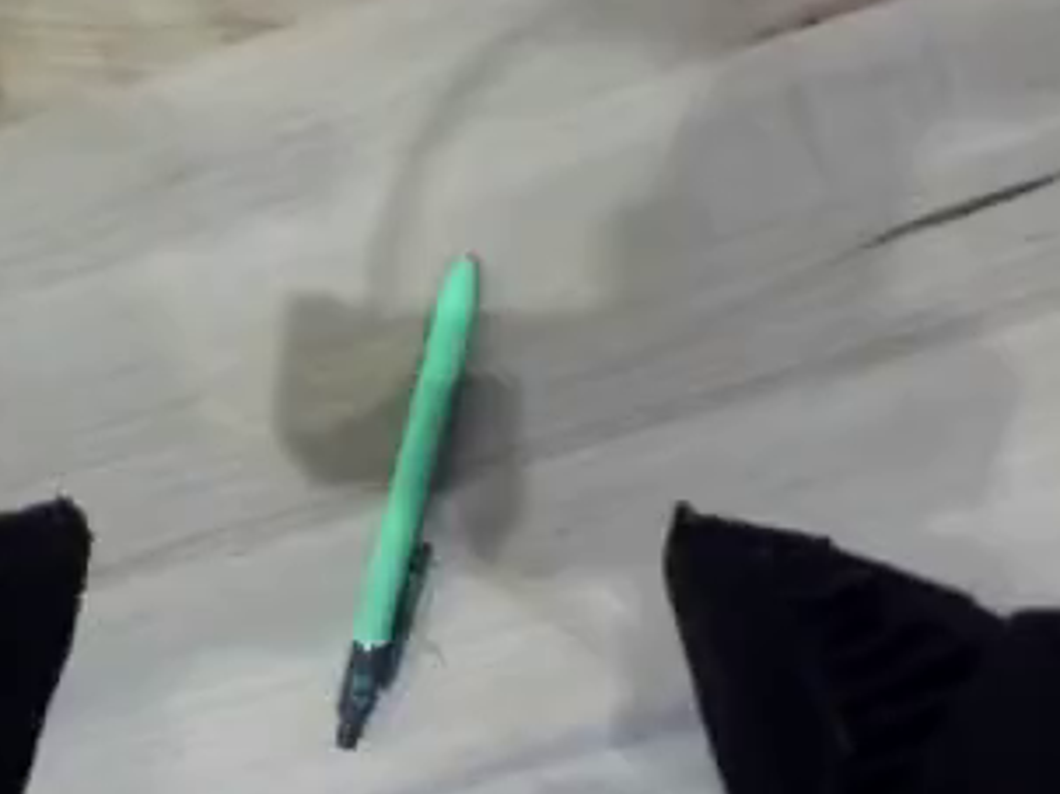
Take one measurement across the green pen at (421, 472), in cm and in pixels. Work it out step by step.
Actual span ≈ 14.7 cm
Edge pixels: (352, 746), (475, 261)
Span in pixels = √((475 − 352)² + (746 − 261)²) = 500 px
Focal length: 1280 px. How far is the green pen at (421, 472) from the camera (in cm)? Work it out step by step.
Distance = focal length × actual span / span in pixels = 1280 × 14.7 / 500 = 37.6 cm
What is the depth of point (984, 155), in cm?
33.4
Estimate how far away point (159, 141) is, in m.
0.36
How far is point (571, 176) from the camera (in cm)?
34.9
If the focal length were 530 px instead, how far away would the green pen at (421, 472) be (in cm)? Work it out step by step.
Distance = focal length × actual span / span in pixels = 530 × 14.7 / 500 = 15.6 cm
